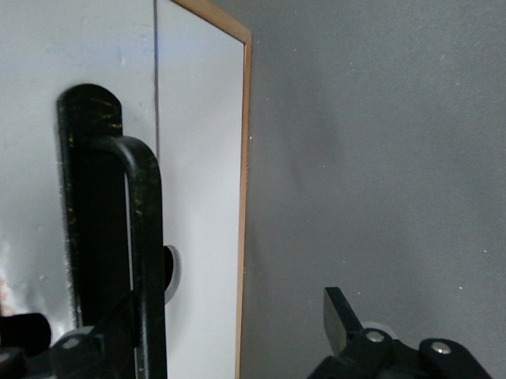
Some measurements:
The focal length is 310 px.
- sideways and up-down gripper shift to the handle at (146, 237): Left: 34 millimeters / up: 47 millimeters.
- L/R of the drawer at (198, 181) w.r.t. gripper: Left.
- wrist cam up-down from the tool axis to the drawer at (198, 181): Up: 65 millimeters.
